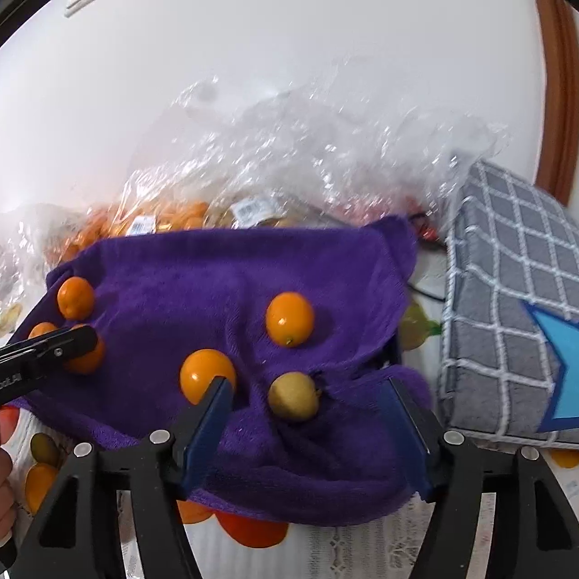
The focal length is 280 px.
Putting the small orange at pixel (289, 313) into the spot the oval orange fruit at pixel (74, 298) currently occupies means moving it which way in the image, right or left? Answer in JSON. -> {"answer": "left"}
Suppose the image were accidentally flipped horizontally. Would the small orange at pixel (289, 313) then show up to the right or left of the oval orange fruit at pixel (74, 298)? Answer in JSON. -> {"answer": "left"}
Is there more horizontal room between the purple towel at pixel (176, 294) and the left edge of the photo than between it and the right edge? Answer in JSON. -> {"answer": "no"}
